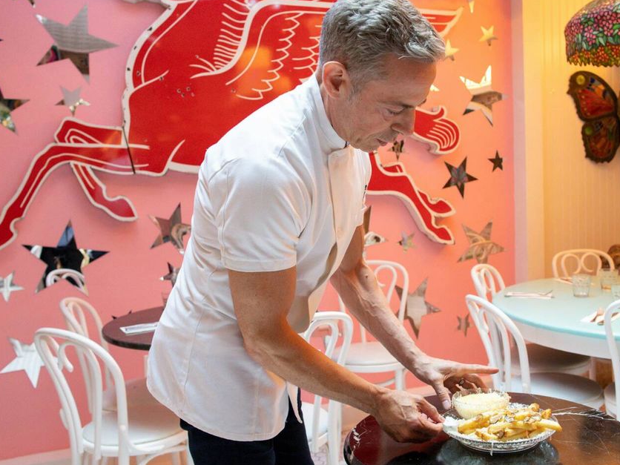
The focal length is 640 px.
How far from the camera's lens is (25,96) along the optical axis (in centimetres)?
323

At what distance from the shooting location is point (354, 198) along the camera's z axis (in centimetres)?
146

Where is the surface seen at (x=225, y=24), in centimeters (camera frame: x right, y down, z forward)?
(-45, -112, 352)

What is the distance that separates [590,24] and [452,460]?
2232 mm

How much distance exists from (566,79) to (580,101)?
0.19m

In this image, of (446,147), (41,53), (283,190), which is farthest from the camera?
(446,147)

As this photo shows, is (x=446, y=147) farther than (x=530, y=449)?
Yes

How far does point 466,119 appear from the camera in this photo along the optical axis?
13.5 feet

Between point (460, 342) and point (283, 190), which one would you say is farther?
point (460, 342)

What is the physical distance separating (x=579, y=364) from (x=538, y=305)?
0.41m

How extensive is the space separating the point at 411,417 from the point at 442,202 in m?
2.95

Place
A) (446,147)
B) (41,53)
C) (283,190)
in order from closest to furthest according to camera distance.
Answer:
(283,190), (41,53), (446,147)

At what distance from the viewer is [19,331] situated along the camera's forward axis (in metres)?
3.28

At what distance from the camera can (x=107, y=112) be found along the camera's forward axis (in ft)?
11.0

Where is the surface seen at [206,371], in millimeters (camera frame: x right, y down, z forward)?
(-210, 286, 1355)

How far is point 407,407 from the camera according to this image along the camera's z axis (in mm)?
1230

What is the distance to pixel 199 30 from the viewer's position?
11.4ft

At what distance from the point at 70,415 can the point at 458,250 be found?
2.55 meters

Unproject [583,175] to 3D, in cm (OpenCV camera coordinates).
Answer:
(201, -42, 456)

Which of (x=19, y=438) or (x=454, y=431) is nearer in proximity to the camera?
(x=454, y=431)

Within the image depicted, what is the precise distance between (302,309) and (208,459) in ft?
1.20

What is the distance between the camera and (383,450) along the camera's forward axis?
1285 mm

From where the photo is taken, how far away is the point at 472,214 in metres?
4.17
